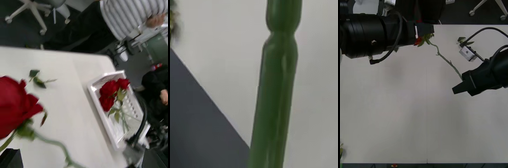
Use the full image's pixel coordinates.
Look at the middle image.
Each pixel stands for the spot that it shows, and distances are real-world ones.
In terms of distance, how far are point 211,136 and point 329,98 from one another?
1.545 meters

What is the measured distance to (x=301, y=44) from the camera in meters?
0.396

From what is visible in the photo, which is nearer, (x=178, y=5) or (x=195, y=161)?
(x=178, y=5)

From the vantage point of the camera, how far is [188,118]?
6.625 feet

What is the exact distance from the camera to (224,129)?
69.57 inches

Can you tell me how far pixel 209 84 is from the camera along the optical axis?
0.548 m

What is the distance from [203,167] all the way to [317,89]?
66.26 inches

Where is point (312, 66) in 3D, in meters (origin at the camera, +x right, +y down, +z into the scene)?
(0.068, -0.021, 0.389)

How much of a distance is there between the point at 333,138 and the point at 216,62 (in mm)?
228

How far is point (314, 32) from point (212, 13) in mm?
199

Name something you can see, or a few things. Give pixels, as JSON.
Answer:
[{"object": "knobbly green stem", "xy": [281, 42]}]

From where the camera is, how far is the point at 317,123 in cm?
39.4

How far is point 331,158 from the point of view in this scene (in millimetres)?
387

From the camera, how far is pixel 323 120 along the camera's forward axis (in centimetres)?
38.9

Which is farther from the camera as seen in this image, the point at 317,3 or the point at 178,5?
the point at 178,5

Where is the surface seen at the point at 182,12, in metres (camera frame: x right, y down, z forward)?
(-0.126, -0.127, 0.582)

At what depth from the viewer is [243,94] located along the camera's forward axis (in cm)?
48.7
